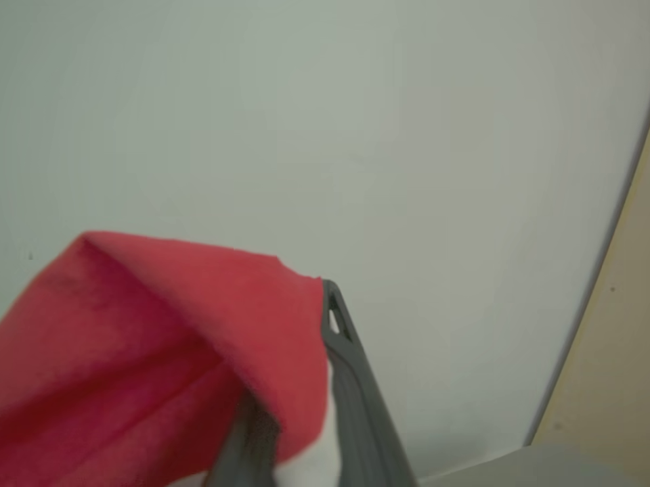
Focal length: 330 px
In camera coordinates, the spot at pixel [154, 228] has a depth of 0.407 m.
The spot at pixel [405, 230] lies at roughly 0.533 m from the camera.
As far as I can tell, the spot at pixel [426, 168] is 0.523 m from the camera.
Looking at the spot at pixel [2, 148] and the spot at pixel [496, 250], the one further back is the spot at pixel [496, 250].
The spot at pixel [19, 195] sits 0.350 m from the camera.
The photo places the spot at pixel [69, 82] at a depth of 0.352 m.
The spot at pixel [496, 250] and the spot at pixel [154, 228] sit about 0.574 m from each other.
